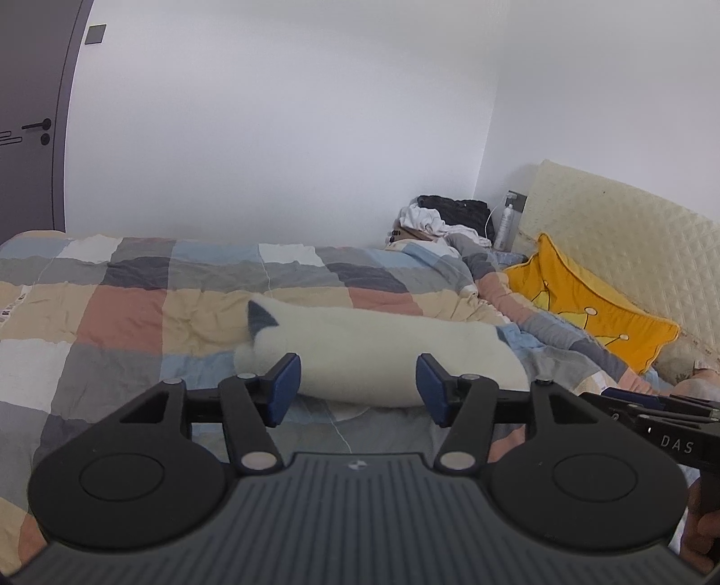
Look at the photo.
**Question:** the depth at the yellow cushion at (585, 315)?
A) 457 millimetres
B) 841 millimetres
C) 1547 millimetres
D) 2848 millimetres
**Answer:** B) 841 millimetres

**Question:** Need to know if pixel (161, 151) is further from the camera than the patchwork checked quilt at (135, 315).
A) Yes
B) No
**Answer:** A) Yes

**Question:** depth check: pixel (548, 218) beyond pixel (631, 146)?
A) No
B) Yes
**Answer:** B) Yes

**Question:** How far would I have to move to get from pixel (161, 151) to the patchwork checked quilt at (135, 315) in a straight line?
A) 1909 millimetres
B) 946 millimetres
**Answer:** B) 946 millimetres

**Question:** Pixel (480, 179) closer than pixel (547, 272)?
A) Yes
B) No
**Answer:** B) No

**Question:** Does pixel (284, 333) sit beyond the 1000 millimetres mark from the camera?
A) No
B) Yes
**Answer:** A) No

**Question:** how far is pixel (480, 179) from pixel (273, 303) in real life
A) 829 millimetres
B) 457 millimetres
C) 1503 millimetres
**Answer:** C) 1503 millimetres

